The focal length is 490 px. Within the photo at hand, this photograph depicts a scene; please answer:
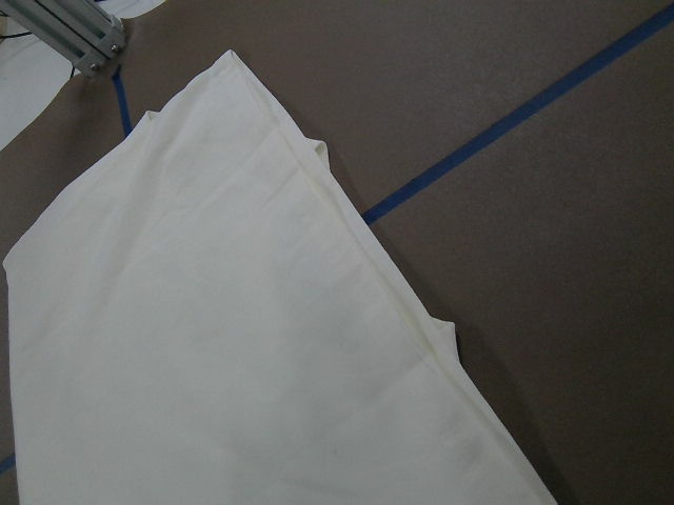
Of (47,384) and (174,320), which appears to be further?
(47,384)

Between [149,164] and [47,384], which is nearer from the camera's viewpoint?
[47,384]

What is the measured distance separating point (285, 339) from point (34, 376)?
253 mm

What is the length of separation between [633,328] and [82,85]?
1.967ft

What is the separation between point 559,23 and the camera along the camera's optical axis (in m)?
0.298

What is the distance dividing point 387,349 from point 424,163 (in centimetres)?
11.9

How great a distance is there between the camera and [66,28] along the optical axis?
50.9 cm

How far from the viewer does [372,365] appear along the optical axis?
0.892 ft

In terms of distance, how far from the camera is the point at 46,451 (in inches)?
14.57

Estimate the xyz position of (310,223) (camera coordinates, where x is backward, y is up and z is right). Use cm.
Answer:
(-33.1, 1.9, -1.9)

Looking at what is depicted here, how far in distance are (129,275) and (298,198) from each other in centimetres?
16.6

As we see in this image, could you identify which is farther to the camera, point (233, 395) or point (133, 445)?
point (133, 445)

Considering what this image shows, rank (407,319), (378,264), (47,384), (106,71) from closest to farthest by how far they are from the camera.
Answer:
(407,319)
(378,264)
(47,384)
(106,71)

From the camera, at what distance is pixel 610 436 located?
0.211 meters

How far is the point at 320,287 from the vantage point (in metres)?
0.307

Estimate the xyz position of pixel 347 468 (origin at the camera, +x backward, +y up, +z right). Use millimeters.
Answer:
(-257, -115, 5)

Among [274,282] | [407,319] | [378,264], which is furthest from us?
[274,282]

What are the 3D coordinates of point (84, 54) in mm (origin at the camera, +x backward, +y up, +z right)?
(-533, 216, -278)

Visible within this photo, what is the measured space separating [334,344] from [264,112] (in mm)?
209

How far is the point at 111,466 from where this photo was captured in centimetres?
33.7

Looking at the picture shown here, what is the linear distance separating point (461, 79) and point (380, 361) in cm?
18.9

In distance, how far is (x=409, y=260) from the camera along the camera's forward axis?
0.288 metres

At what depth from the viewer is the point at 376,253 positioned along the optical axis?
11.77 inches
